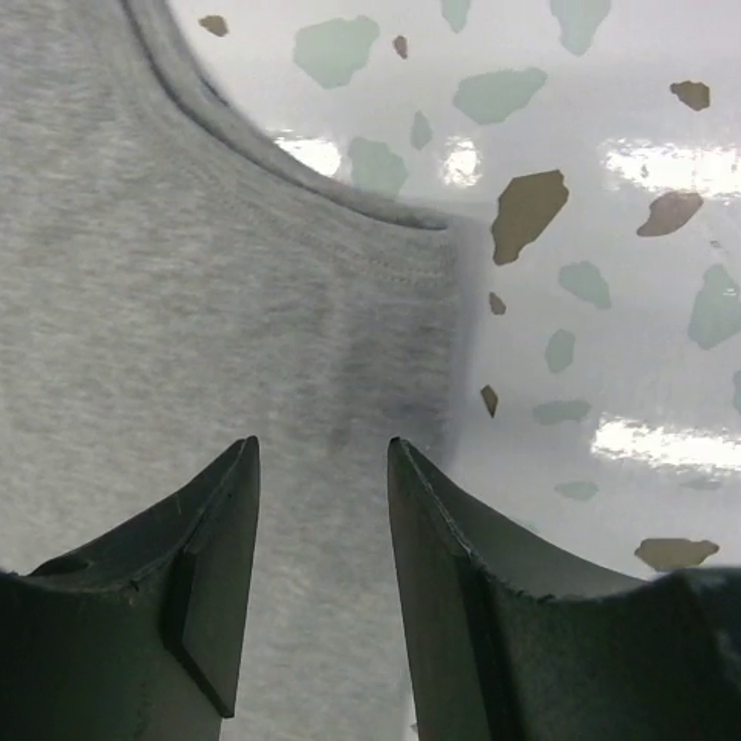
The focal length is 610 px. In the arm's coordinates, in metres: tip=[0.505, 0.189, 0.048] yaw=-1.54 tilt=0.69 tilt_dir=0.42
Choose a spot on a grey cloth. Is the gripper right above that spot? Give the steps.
Grey cloth: at (124, 289)
Spot straight below the gripper: (354, 415)
Offset right in the image ≈ -0.075 m
Offset up in the image ≈ 0.035 m
Image right, in the arm's axes = (cos(yaw), sin(yaw)) = (cos(-1.54), sin(-1.54)) = (0.031, -1.000)
Image up, in the arm's axes = (-sin(yaw), cos(yaw)) = (1.000, 0.031)
Move = offset right × image right + offset up × image up = -0.075 × (0.031, -1.000) + 0.035 × (1.000, 0.031) = (0.033, 0.076) m
Goal = tip + move = (0.505, 0.189) + (0.033, 0.076) = (0.538, 0.265) m
Length of the move = √(0.033² + 0.076²) = 0.083 m
Lined up (within 0.02 m)? 0.083 ≥ 0.02, so no
